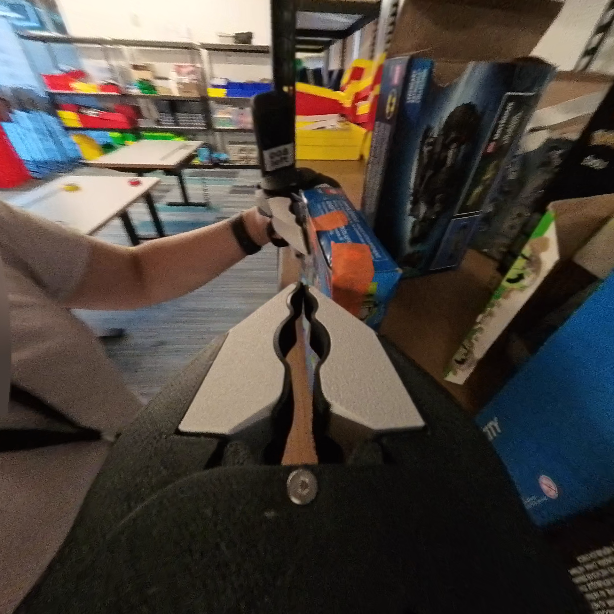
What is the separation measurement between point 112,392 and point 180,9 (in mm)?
6394

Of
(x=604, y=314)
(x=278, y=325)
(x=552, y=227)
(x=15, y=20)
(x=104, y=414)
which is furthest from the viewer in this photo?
(x=15, y=20)

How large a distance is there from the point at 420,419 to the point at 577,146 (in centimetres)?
39.9

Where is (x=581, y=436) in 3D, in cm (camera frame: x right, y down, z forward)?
(14.5, 6.9, 13.6)

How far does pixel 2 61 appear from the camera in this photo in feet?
13.86

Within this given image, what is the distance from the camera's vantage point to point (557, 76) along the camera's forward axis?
15.51 inches

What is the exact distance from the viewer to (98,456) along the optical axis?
0.24 m

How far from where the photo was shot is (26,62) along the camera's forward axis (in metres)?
4.27

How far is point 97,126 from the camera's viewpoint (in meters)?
4.57

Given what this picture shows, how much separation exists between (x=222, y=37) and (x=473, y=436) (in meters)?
6.15

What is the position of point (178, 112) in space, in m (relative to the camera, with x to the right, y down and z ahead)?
(-2.299, -3.476, 4.602)

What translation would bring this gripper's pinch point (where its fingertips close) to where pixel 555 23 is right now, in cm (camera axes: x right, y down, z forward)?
(55.2, -61.5, 41.8)

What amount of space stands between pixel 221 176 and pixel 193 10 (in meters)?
2.38

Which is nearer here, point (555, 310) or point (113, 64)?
point (555, 310)

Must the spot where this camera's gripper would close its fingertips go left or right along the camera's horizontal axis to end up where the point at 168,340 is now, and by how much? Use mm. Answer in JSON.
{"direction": "left", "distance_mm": 977}

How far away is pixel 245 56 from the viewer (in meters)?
4.59

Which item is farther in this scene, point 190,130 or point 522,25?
point 190,130

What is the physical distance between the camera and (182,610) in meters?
0.04

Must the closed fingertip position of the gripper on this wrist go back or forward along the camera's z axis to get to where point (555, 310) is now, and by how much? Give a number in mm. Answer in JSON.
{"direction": "forward", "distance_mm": 97}

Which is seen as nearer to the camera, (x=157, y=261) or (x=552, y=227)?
(x=552, y=227)

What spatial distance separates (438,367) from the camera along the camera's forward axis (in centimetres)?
29.8

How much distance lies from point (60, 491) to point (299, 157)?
1.10 meters

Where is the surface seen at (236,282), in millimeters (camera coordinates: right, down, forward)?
(-648, -228, 2366)

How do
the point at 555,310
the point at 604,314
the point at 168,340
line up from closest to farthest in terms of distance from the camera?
the point at 604,314 < the point at 555,310 < the point at 168,340

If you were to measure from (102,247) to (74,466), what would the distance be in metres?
0.29

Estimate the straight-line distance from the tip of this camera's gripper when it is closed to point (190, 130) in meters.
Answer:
5.98

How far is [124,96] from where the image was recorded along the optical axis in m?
4.34
